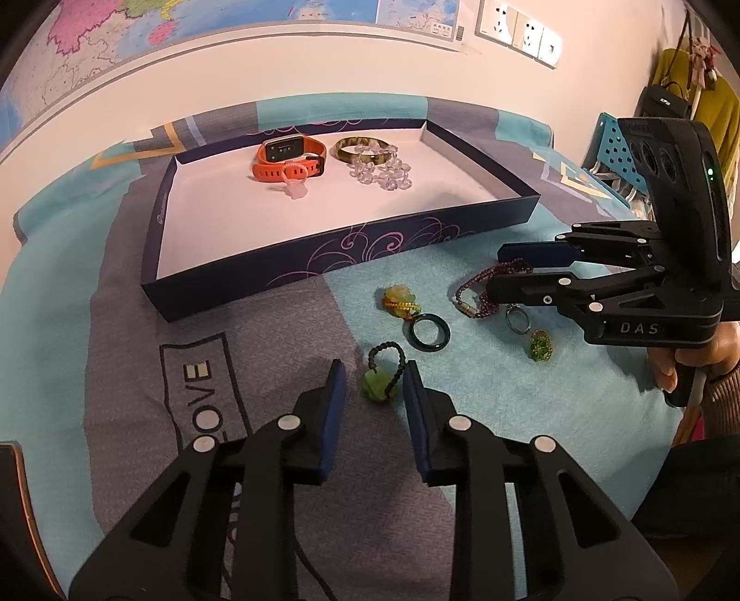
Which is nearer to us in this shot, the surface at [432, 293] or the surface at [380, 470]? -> surface at [380, 470]
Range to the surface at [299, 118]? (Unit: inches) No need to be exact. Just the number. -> 12
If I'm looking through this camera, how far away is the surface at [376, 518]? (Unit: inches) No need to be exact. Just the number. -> 3
